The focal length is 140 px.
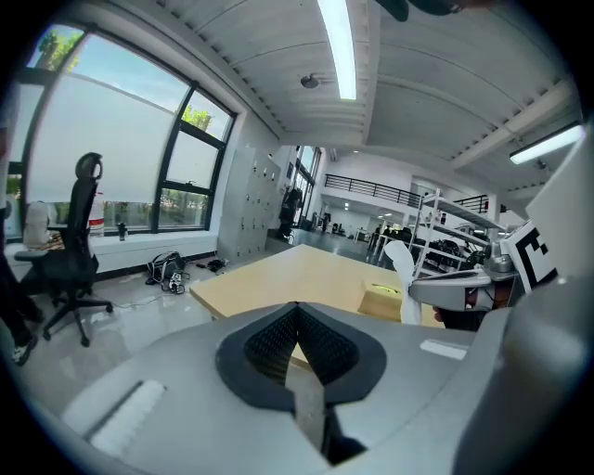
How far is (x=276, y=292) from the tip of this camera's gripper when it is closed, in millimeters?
321

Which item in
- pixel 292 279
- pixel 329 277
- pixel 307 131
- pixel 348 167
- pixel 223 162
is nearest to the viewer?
pixel 292 279

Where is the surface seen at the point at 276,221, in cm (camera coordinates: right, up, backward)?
(-57.3, 38.5, -378.9)

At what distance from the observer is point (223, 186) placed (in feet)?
6.611

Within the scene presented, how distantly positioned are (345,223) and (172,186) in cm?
459.7

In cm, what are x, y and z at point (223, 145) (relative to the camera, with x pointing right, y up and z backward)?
(-120.8, 147.9, -191.1)

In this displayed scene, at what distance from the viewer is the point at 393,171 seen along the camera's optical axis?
3.789m

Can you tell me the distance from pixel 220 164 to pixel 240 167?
477 mm

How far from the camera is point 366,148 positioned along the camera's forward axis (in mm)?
2296

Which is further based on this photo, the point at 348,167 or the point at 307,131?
the point at 348,167

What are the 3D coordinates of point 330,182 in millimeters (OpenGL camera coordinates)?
(1151, 1814, -4552)

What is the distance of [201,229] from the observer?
2106 mm

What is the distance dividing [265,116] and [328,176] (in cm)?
296.3

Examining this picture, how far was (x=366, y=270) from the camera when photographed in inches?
33.44

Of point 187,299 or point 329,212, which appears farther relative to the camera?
point 329,212

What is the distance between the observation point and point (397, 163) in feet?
12.079

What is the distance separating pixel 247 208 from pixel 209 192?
74.4cm

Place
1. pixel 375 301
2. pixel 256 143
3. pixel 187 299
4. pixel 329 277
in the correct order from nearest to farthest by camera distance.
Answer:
pixel 375 301 → pixel 329 277 → pixel 187 299 → pixel 256 143

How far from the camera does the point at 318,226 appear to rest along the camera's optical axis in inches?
186.10

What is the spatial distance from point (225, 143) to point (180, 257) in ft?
6.179

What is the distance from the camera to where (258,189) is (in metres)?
2.128

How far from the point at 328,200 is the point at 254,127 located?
3.266 metres

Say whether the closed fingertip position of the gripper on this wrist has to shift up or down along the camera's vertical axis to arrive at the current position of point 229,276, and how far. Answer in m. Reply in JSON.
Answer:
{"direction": "down", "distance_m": 0.077}

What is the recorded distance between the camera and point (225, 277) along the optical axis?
0.391 meters

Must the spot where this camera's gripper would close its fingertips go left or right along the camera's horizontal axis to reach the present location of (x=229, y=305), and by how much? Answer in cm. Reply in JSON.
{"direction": "left", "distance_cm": 16.7}

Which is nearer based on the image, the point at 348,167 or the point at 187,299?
the point at 187,299

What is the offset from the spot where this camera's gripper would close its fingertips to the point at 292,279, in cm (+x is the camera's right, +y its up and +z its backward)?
(-2.4, -11.2, -39.8)
